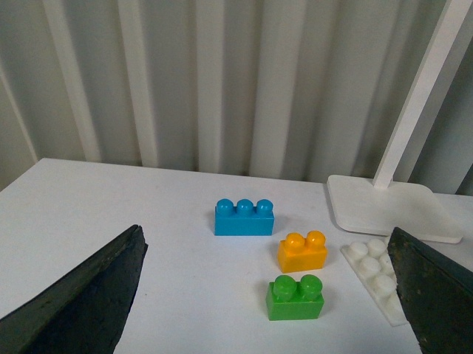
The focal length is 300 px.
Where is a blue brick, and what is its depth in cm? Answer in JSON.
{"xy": [245, 219], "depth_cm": 48.0}
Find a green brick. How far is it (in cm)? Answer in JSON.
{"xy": [291, 300], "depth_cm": 35.8}
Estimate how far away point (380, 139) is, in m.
0.663
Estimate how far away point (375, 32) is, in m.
0.534
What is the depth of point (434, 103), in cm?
55.1
